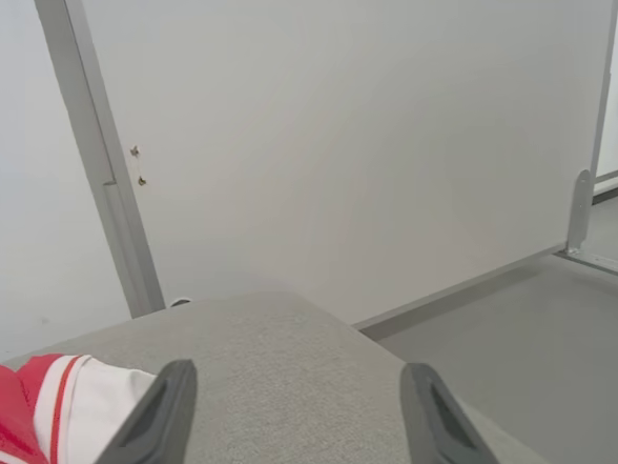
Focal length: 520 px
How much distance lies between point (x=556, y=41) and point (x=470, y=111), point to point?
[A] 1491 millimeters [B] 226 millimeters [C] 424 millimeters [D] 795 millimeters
B
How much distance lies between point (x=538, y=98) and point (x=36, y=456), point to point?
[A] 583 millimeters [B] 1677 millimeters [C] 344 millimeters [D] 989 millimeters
D
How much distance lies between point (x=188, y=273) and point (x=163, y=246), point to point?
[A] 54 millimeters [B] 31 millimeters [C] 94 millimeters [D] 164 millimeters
A
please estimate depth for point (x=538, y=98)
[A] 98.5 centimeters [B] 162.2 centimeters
A
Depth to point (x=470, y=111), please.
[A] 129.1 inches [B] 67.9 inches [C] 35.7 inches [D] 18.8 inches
C
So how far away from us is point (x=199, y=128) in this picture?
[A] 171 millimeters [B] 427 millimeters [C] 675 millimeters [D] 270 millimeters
C
